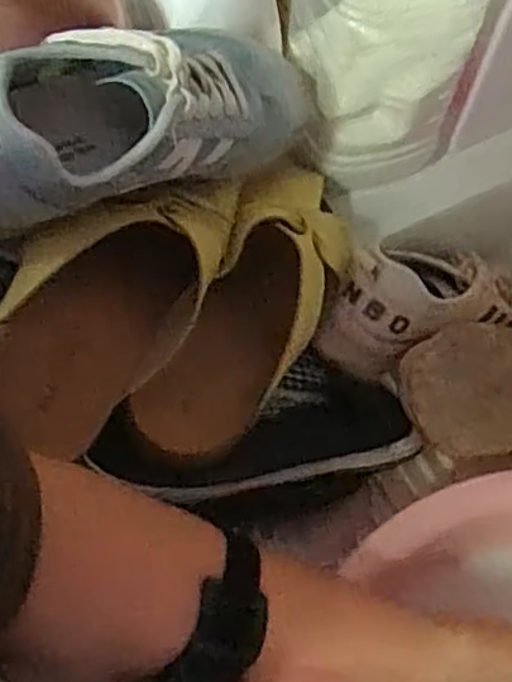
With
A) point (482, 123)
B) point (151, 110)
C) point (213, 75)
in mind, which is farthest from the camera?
point (482, 123)

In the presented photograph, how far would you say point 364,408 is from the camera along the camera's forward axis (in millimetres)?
523

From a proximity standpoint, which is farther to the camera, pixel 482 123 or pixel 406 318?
pixel 482 123

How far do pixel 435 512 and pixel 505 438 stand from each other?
0.086 meters

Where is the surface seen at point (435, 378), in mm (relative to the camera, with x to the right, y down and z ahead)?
(119, 25, 496)

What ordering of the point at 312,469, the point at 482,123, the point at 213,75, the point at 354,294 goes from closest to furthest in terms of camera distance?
the point at 213,75 < the point at 312,469 < the point at 354,294 < the point at 482,123

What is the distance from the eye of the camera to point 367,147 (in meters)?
0.552

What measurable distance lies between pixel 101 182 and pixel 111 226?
0.035 m

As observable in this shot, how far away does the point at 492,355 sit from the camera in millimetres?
528

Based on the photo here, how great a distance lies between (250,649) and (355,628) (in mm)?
61

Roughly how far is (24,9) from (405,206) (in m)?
0.334

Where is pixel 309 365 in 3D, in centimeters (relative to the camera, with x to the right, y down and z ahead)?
(3.8, 1.8, 53.0)

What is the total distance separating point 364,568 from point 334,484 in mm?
59

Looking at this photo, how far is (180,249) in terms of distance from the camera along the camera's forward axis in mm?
608

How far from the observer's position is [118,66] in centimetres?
37.4

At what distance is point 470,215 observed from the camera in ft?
2.005

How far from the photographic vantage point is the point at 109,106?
15.94 inches

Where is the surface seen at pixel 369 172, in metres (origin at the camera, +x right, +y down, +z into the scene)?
(0.088, -0.131, 0.580)

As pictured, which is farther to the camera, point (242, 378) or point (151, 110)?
point (242, 378)

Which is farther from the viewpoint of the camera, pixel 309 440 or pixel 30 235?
pixel 309 440

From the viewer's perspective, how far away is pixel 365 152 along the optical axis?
0.554 meters

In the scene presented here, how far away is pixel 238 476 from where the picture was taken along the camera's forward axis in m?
0.443

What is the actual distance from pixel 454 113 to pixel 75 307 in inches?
12.61
